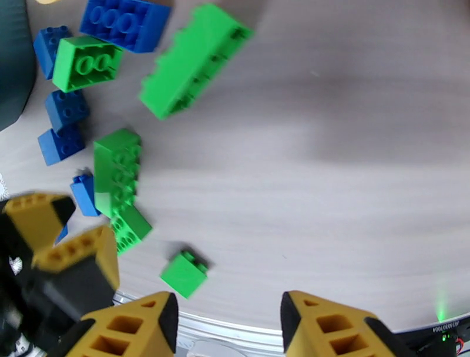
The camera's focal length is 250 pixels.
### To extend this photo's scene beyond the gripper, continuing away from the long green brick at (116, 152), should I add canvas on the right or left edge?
Right

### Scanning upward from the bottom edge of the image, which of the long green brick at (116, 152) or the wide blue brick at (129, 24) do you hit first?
The long green brick

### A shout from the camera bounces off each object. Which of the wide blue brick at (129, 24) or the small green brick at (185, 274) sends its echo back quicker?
The wide blue brick

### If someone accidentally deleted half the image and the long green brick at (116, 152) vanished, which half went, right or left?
Left

